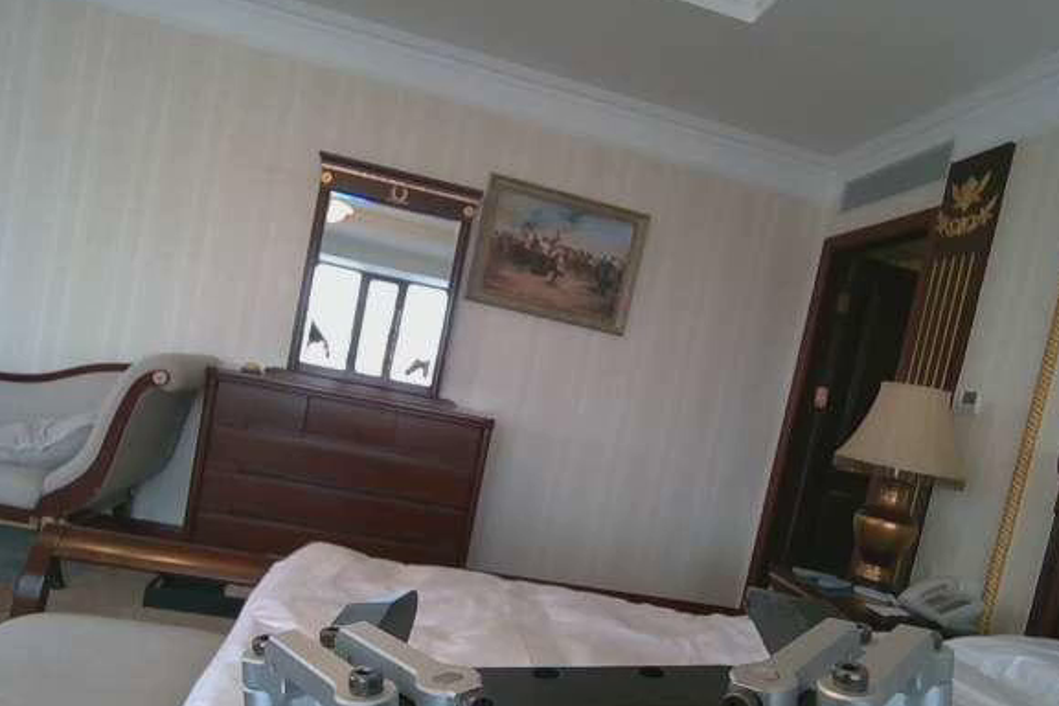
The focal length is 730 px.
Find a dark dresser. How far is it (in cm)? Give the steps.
Position in the image: (364, 469)
Edges: (198, 451), (477, 495)
Size in the image = √((477 - 198)² + (495 - 451)²) = 282 px
True size ≈ 114.0 cm
Distance from the camera = focal length × true size / size in the image = 730 × 114.0 / 282 = 295.1 cm
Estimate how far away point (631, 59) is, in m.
3.091
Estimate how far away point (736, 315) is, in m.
3.739
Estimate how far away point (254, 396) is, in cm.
290.2
